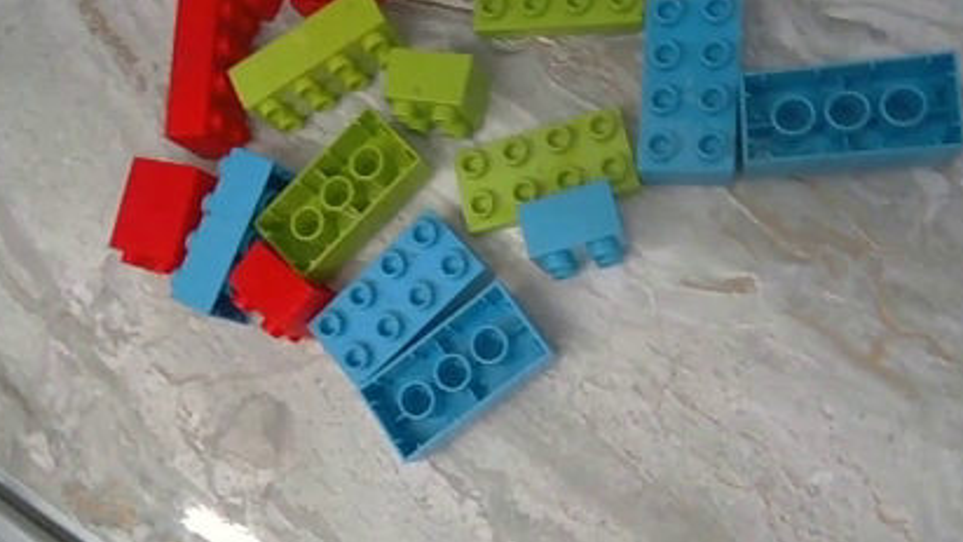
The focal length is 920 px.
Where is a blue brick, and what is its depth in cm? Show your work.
Pixel: (865, 113)
Edge pixels: (846, 65), (858, 168)
Apparent span = √((858 − 846)² + (168 − 65)²) = 104 px
Real span ≈ 3.4 cm
Distance from the camera = focal length × real span / apparent span = 920 × 3.4 / 104 = 30.1 cm
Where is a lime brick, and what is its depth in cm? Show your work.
Pixel: (507, 172)
Edge pixels: (460, 193), (630, 147)
Apparent span = √((630 − 460)² + (193 − 147)²) = 176 px
Real span ≈ 6.2 cm
Distance from the camera = focal length × real span / apparent span = 920 × 6.2 / 176 = 32.4 cm
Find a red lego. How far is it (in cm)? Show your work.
Pixel: (158, 207)
Edge pixels: (146, 269), (176, 163)
Apparent span = √((176 − 146)² + (269 − 163)²) = 110 px
Real span ≈ 4.4 cm
Distance from the camera = focal length × real span / apparent span = 920 × 4.4 / 110 = 36.8 cm
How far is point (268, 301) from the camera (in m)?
0.338
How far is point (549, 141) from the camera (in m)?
0.329
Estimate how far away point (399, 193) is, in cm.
34.5
